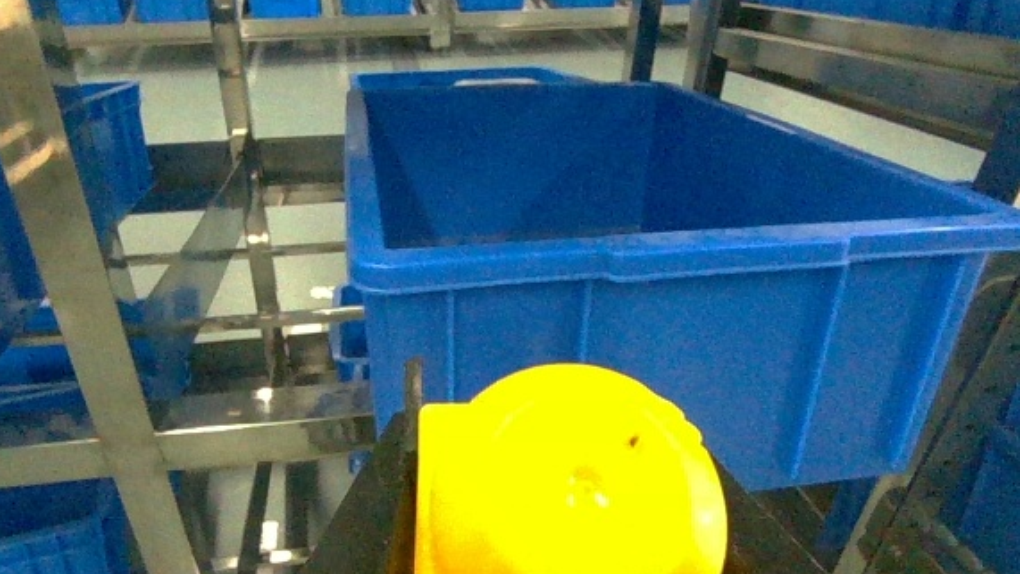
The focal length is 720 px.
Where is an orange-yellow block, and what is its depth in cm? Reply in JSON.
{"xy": [574, 510], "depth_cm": 6.4}
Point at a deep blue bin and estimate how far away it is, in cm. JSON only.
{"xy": [760, 274], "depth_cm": 35.4}
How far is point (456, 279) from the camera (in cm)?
32.3
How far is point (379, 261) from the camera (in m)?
0.324
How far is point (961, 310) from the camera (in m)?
0.395
